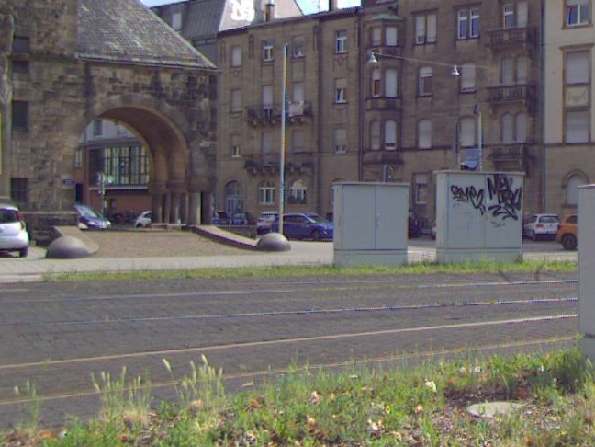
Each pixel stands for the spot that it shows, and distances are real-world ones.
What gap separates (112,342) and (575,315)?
4.25m

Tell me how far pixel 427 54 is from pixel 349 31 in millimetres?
7245

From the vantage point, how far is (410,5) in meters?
62.8

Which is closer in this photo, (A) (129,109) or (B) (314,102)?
(A) (129,109)

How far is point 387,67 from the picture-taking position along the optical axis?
210 ft

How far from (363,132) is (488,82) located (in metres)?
11.4

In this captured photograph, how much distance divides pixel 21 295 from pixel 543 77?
158ft

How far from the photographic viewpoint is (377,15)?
6387 centimetres

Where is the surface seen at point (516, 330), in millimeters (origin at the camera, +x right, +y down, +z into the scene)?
(2250, 1059, 9103)

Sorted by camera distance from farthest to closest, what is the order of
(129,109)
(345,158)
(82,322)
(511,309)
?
1. (345,158)
2. (129,109)
3. (511,309)
4. (82,322)

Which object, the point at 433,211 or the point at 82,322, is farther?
the point at 433,211

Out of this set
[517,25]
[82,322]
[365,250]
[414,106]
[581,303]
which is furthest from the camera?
[414,106]

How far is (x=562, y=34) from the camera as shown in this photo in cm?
5521

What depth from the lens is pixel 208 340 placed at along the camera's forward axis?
882 cm

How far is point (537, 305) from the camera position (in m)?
11.3

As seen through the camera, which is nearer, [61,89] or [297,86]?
[61,89]

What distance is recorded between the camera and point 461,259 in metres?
19.5

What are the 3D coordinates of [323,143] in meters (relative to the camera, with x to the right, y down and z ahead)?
(2.10, -5.86, 68.75)

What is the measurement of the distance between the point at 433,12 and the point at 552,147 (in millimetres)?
13061

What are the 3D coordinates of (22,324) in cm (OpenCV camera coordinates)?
(-281, 100, 994)

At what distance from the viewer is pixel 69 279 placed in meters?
15.7

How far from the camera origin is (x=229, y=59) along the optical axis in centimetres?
7547

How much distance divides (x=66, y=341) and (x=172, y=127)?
29588mm
